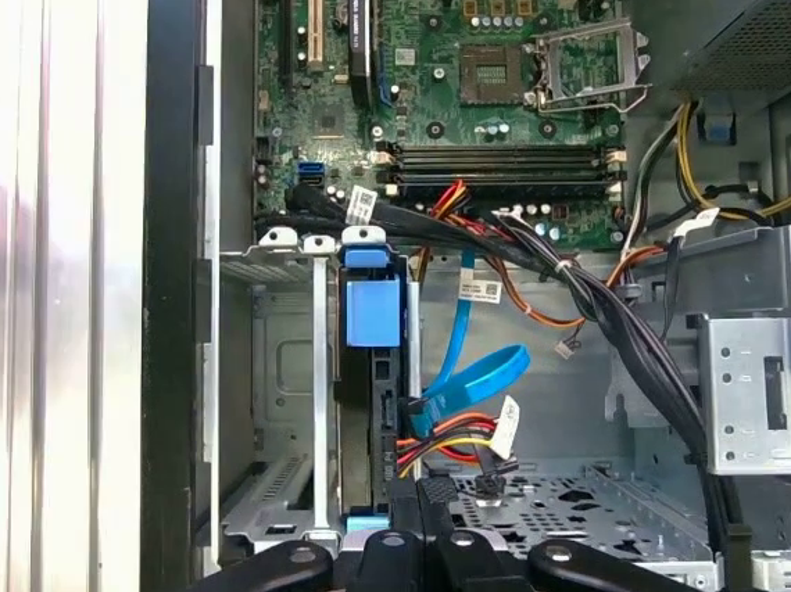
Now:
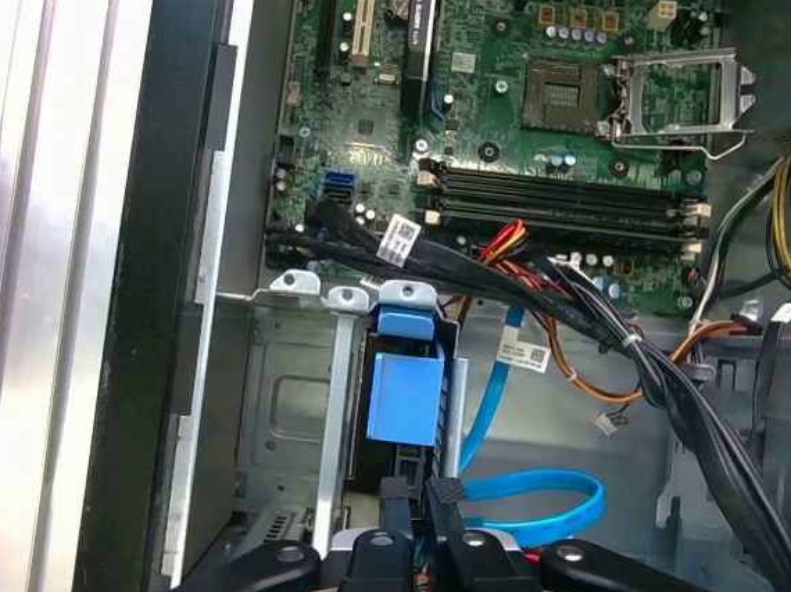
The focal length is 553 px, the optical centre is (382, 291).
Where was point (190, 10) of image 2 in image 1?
[175, 44]
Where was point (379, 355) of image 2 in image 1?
[349, 283]
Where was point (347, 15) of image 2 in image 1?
[301, 29]
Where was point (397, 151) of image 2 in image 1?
[357, 139]
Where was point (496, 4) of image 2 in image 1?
[427, 4]
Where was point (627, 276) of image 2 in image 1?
[565, 220]
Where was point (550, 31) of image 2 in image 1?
[474, 21]
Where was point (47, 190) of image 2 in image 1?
[63, 209]
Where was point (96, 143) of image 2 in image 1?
[100, 164]
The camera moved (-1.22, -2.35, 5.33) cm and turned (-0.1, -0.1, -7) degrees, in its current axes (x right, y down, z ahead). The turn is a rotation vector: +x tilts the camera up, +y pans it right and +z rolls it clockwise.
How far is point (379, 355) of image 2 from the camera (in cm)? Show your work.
In image 1: (349, 283)
Lens distortion: small
With the camera's turn undone = (349, 283) rotated by (0.1, 0.1, 7) degrees = (351, 278)
Disparity in y = 278 - 355 = -77 px
Pixels from centre = 278 - 291 = -13 px
Depth = (focal length * move down - pixels from centre * move ahead) / disparity = (553 * (-2.35) - (-13) * 5.33) / (-77) = (-1299.55 - (-69.29)) / (-77) = -1230.26 / (-77) = 16.0 cm
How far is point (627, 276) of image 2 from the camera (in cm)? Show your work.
In image 1: (565, 220)
Lens distortion: small
With the camera's turn undone = (565, 220) rotated by (0.1, 0.1, 7) degrees = (573, 242)
Disparity in x = 573 - 627 = -54 px
Pixels from centre = 573 - 382 = 191 px
Depth = (focal length * move right - pixels from centre * move ahead) / disparity = (553 * (-1.22) - 191 * 5.33) / (-54) = (-674.66 - 1018.03) / (-54) = -1692.69 / (-54) = 31.3 cm
